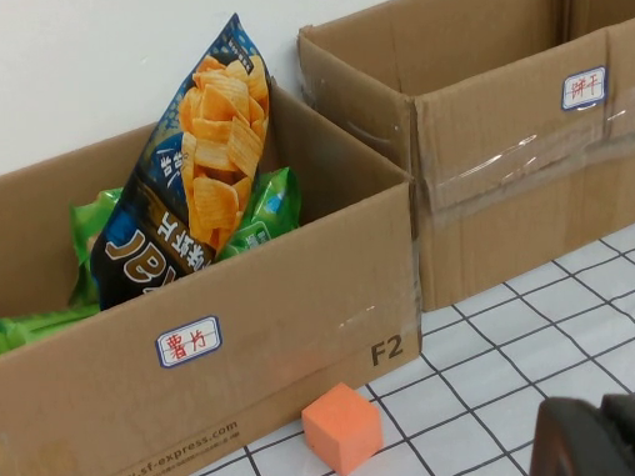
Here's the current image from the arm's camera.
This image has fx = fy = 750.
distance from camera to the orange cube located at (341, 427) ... 46.6 centimetres
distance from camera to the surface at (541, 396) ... 50.7 centimetres
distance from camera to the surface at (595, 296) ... 58.2 centimetres
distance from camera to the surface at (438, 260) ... 55.9 centimetres
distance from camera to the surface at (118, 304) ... 42.0 centimetres
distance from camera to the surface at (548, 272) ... 61.2 centimetres
